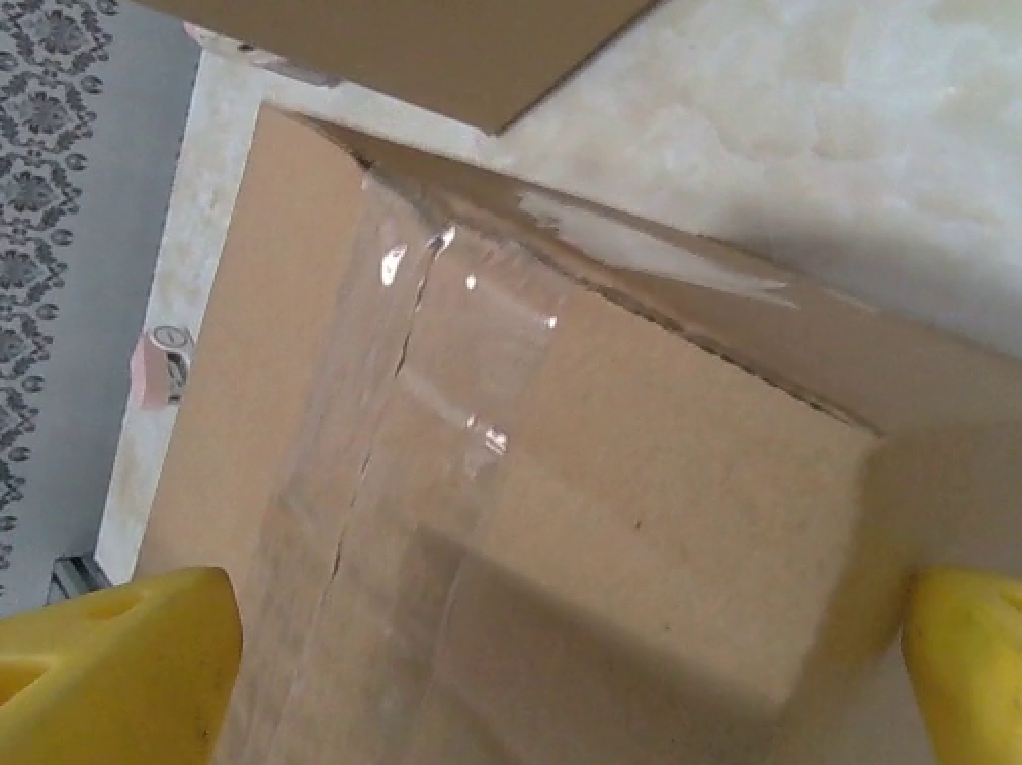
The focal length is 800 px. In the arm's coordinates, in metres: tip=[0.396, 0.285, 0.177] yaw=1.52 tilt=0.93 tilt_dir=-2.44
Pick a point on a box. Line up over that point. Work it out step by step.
Box: pixel (691, 571)
Going straight down, the gripper lands at: (976, 512)
Offset right in the picture ≈ 0.014 m (as if seen from straight overhead; perspective puts the point's pixel left of the landing spot)
Offset up in the picture ≈ 0.005 m (as if seen from straight overhead; perspective puts the point's pixel below the landing spot)
Picture right, in the arm's axes = (cos(yaw), sin(yaw)) = (cos(1.52), sin(1.52)) = (0.051, 0.999)
Picture up, in the arm's axes = (-sin(yaw), cos(yaw)) = (-0.999, 0.051)
Move = offset right · picture right + offset up · picture up = 0.014 · (0.051, 0.999) + 0.005 · (-0.999, 0.051) = (-0.004, 0.014) m
New position = tip + move = (0.396, 0.285) + (-0.004, 0.014) = (0.392, 0.299) m
Length of the move = √((-0.004)² + 0.014²) = 0.015 m
Lined up before the move (within 0.02 m)? 0.015 < 0.02, so yes
